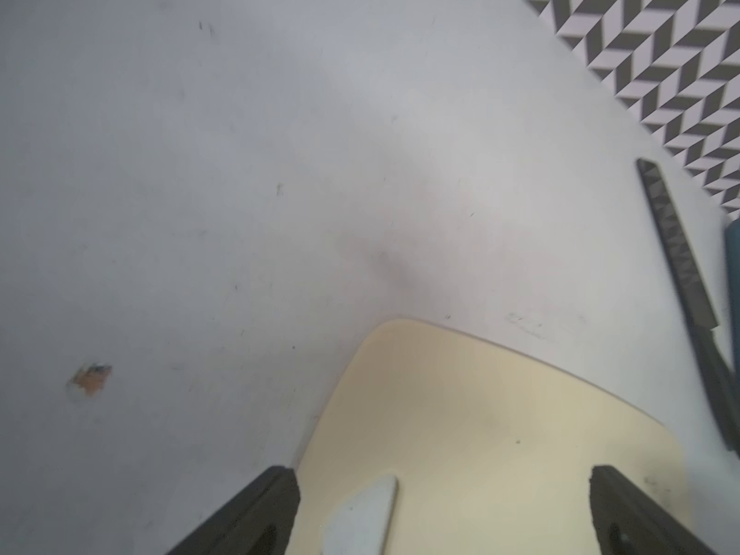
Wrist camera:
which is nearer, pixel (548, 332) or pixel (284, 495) pixel (284, 495)
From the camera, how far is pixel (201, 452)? 123 mm
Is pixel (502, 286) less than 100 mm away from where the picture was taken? no
